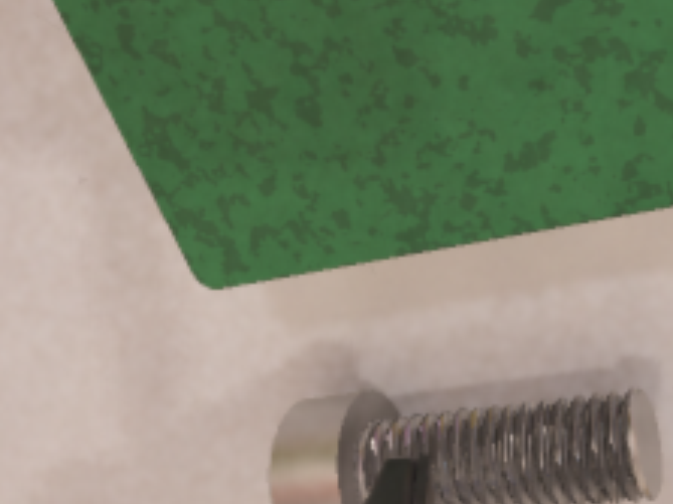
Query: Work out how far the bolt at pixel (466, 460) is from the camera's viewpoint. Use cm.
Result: 17.6 cm.
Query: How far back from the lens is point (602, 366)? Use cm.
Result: 18.2 cm.
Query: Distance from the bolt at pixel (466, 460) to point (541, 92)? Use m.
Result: 0.073 m.
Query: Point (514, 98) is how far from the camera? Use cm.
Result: 13.3 cm.
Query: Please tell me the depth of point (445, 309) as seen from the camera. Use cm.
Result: 18.8 cm.
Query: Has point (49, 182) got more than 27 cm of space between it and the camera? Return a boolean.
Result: False
